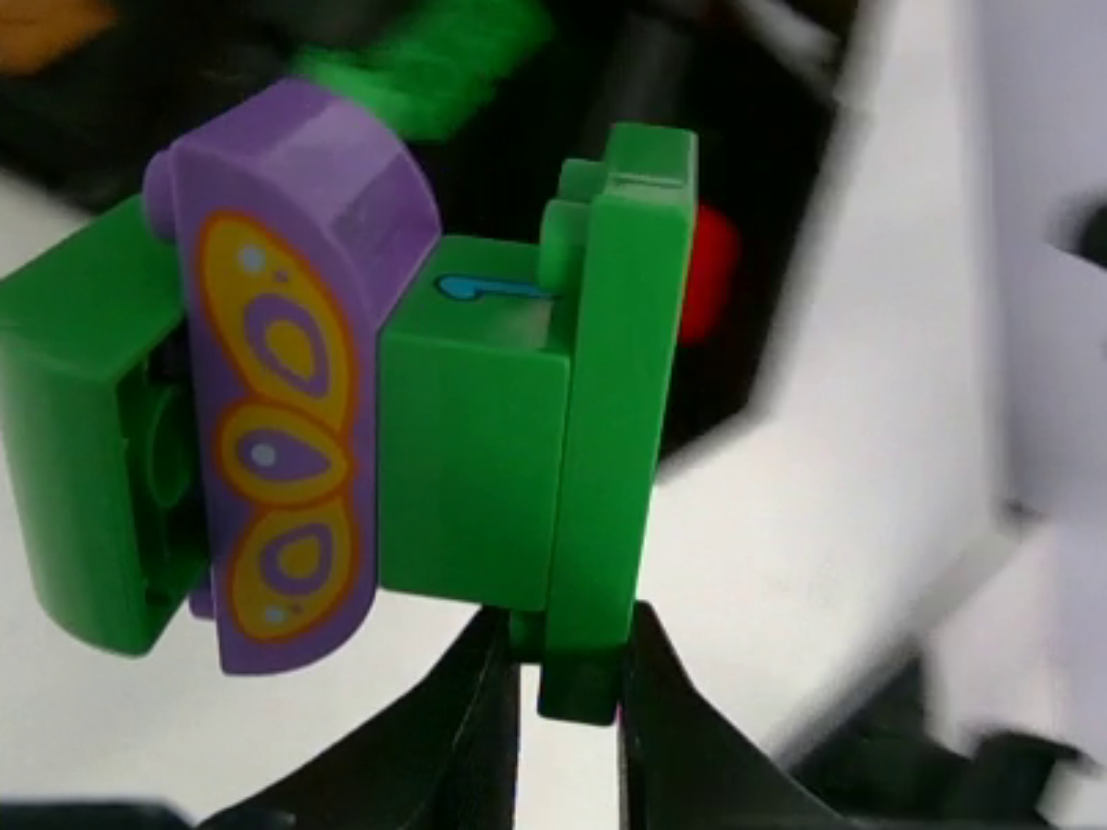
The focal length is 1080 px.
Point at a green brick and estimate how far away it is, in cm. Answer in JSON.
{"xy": [472, 371], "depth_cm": 10.8}
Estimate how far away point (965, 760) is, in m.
0.612
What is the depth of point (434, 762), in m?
0.088
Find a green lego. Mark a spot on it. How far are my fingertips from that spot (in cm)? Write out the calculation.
Where the fingertips would meet: pixel (570, 614), depth ≈ 14.9 cm
Green lego: pixel (78, 327), depth ≈ 9.9 cm
Forward = object depth - fingertip depth = 9.9 - 14.9 = -5.0 cm
Right of the fingertips ≈ -4.4 cm
Down from the fingertips ≈ -3.3 cm
Total distance = √(forward² + right² + down²) = √((-5.0)² + (-4.4)² + (-3.3)²) = 7.4 cm
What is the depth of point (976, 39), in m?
0.684
